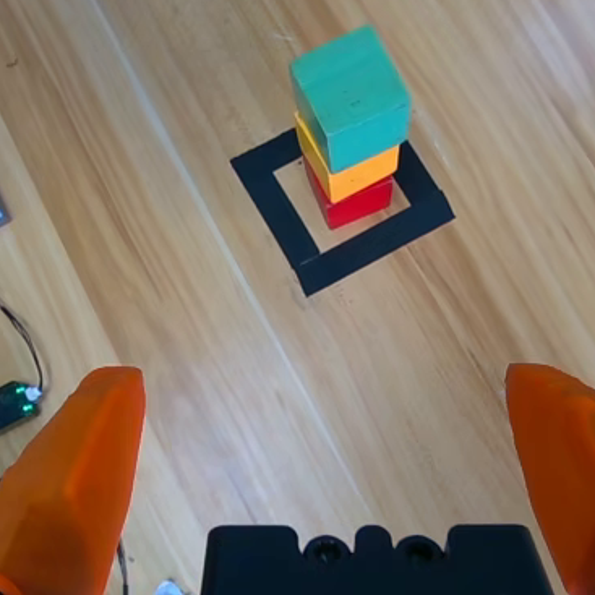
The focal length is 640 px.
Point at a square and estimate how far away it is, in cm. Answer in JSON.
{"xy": [351, 91], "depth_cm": 27.4}
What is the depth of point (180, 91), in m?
0.411
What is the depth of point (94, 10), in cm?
42.5
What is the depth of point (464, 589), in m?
0.076
